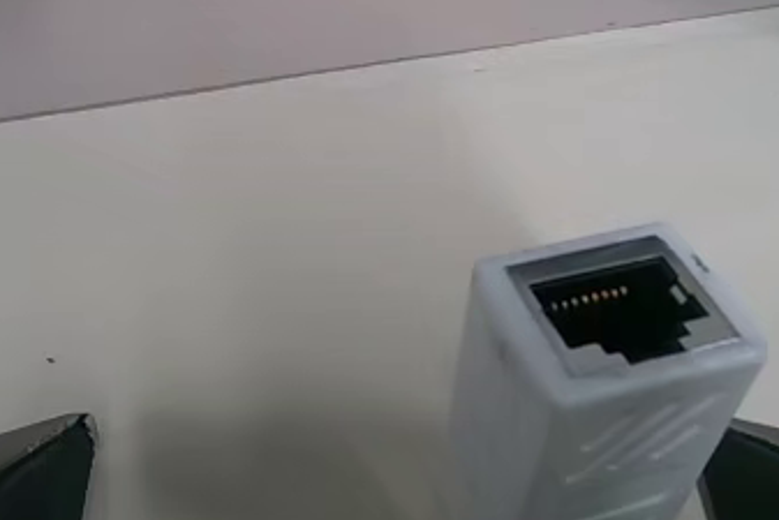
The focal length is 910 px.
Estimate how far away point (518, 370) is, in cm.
7.8
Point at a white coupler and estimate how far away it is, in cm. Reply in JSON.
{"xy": [602, 412], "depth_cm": 7.5}
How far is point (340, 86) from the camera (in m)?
0.16
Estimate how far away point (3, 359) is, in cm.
11.6
